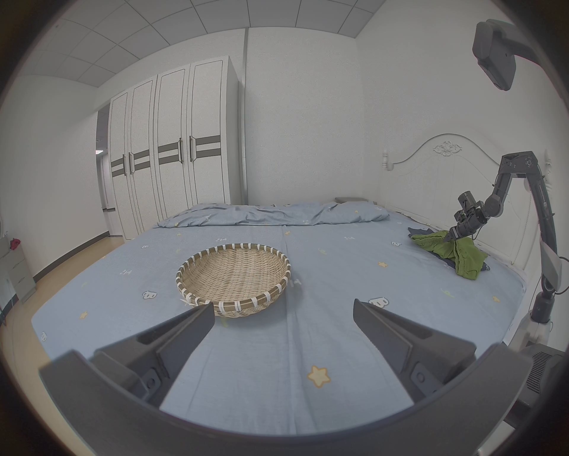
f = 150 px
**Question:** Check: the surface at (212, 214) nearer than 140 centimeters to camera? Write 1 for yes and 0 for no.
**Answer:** 1

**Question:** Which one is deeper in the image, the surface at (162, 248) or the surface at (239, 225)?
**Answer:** The surface at (239, 225)

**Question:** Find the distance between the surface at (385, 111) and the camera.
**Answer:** 117.3 centimeters

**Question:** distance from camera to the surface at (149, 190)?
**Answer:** 126.0 centimeters

